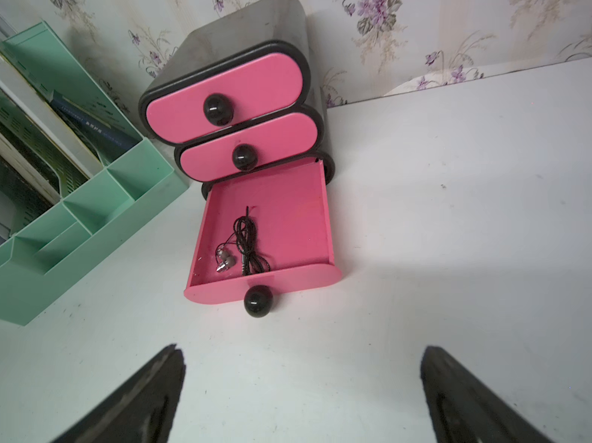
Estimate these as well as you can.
Picture-wise, is the knob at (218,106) up or down from the bottom drawer at (283,195)?

Up

Which direction, right or left, takes the gripper closer to the knob?

Left

Could you work out how the knob at (218,106) must move to reach the pink drawer at (286,136), in terms of the camera's left/right, up/down and forward/back?

Right by 2.6 inches, down by 0.6 inches, forward by 1.8 inches

Does the bottom drawer at (283,195) lie to the left of the gripper? Write 1 for yes and 0 for no.

1

